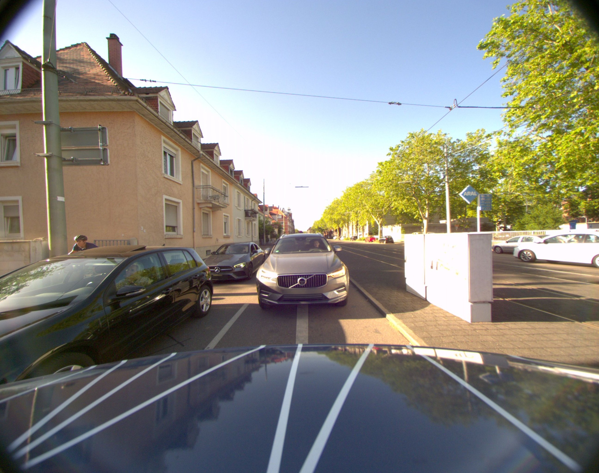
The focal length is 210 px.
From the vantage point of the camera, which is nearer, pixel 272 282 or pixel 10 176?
pixel 272 282

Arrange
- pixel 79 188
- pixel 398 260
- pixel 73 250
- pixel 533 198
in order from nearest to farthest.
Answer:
pixel 73 250 < pixel 79 188 < pixel 398 260 < pixel 533 198

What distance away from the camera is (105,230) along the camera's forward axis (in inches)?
364

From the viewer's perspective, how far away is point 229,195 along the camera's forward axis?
21.2 metres

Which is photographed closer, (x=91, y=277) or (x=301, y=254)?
(x=91, y=277)

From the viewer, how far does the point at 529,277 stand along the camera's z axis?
6.95 metres

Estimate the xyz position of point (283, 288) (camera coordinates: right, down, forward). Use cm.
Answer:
(-31, 90, 383)

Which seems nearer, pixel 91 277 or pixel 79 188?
pixel 91 277

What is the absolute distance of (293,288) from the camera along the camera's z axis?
3837 mm

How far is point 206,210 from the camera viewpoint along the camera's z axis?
1600cm

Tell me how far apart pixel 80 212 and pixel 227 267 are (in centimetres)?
772

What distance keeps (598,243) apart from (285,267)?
12172 millimetres

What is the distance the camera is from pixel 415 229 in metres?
43.6

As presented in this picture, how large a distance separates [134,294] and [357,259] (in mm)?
12333

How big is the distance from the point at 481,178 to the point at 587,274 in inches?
892

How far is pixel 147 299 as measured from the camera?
113 inches

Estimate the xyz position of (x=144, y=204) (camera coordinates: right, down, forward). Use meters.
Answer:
(-7.23, -1.57, 9.74)

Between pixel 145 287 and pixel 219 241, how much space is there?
1601 cm

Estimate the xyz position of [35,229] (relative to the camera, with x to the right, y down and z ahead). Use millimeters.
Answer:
(-11695, -408, 9272)

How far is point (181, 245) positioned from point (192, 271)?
32.2 feet

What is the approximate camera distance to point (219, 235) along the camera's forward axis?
18367 mm

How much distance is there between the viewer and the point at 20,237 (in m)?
9.53

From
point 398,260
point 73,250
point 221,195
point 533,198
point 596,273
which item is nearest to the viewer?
point 73,250
